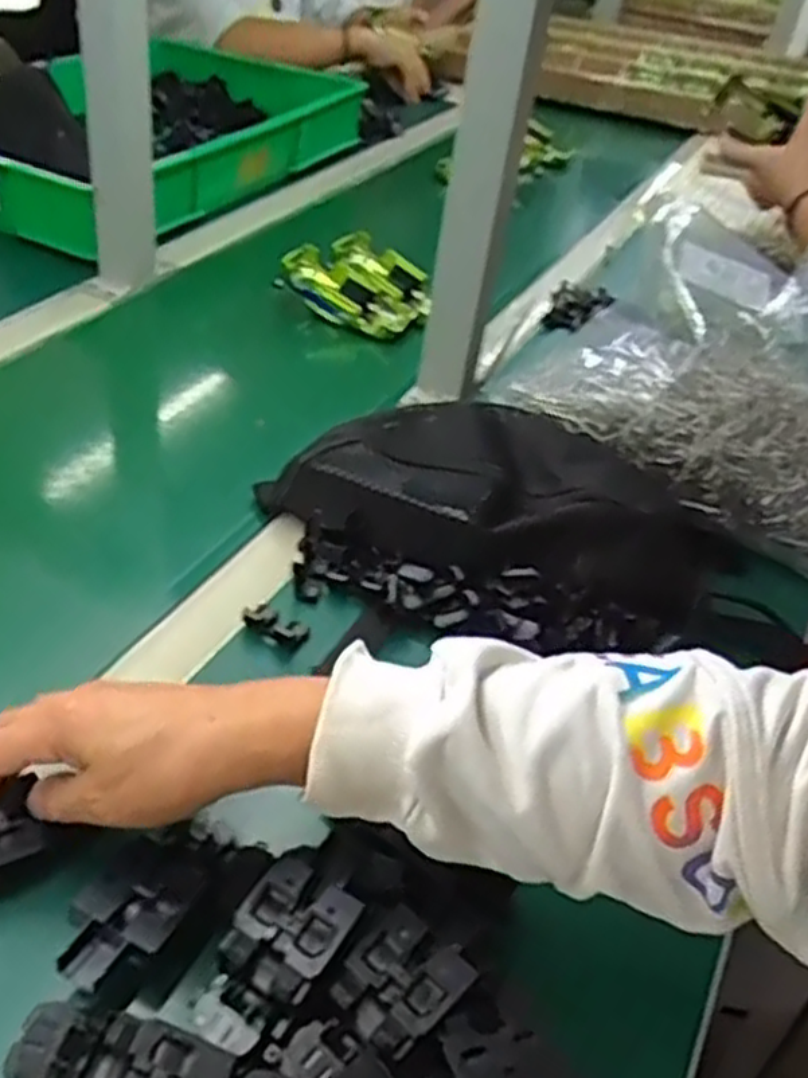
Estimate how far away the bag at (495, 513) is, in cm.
63.1
